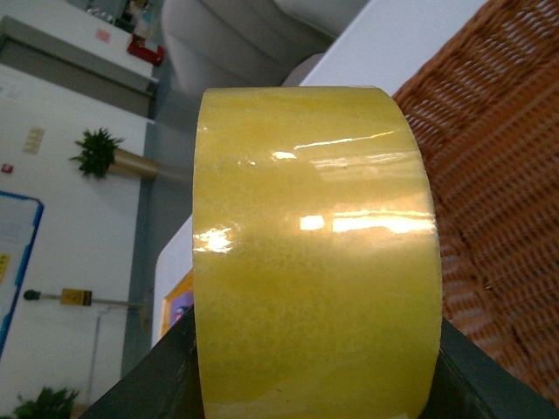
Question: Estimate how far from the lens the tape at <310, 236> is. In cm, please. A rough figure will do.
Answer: Depth: 7 cm.

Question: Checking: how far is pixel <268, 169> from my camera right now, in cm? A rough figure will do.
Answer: 7 cm or so.

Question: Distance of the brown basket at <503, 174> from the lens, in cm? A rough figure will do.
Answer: About 28 cm.

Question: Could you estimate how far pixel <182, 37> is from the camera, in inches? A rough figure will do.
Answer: Roughly 44 in.

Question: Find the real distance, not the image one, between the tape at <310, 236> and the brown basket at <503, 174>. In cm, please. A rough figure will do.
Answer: 27 cm

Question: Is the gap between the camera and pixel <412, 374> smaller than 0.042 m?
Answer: no

